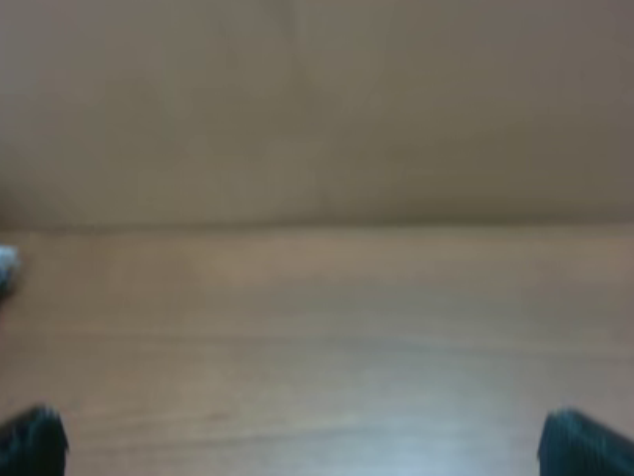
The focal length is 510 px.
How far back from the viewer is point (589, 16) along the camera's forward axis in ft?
1.436

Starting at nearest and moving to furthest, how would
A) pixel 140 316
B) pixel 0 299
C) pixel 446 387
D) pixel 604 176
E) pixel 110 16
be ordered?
pixel 110 16 → pixel 446 387 → pixel 604 176 → pixel 140 316 → pixel 0 299

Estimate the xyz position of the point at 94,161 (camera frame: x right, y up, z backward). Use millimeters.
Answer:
(-276, 95, -624)

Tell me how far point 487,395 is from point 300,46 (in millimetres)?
392

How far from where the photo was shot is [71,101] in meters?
0.547

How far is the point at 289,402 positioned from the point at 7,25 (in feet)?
1.543

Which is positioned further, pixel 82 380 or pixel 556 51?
pixel 82 380

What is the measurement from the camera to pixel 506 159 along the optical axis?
57.6 centimetres

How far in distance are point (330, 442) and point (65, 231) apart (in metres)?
0.508

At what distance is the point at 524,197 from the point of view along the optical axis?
0.623m

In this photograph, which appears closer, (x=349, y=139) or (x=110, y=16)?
(x=110, y=16)

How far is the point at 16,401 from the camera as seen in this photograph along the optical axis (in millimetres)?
598

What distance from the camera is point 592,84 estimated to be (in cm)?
48.9

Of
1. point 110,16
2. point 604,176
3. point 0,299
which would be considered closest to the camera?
point 110,16

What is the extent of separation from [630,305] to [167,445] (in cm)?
52.4

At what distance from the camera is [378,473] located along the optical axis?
1.623 feet

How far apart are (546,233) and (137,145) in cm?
50.2

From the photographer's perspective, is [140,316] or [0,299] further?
[0,299]

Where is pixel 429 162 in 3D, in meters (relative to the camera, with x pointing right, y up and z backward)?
(0.128, 0.086, -0.589)

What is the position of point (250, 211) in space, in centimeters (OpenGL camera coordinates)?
(-9.0, 3.6, -68.7)

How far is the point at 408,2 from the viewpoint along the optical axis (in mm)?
437

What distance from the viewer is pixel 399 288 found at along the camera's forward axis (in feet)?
2.006

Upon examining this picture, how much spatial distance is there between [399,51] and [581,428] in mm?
444
